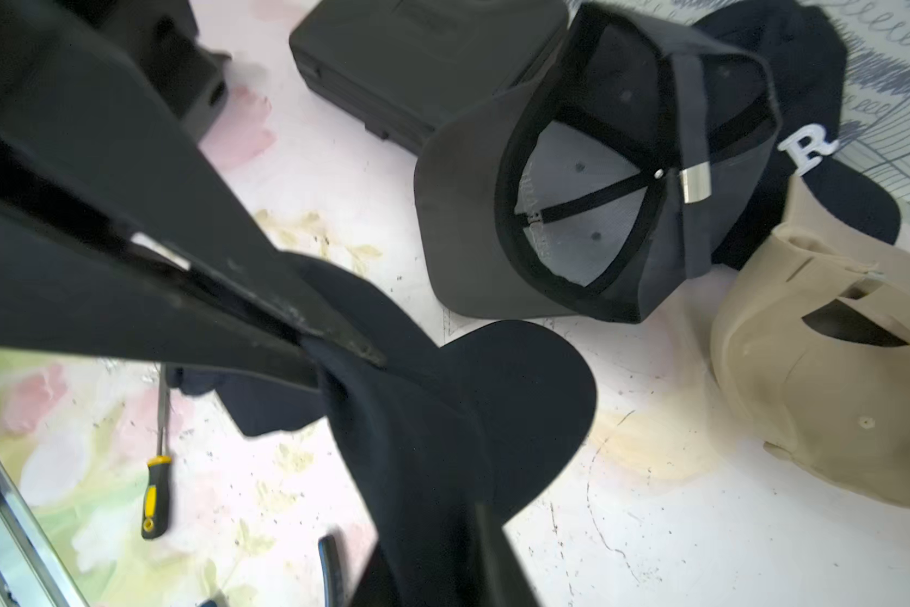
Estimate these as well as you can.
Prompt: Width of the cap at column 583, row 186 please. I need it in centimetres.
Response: 18.0

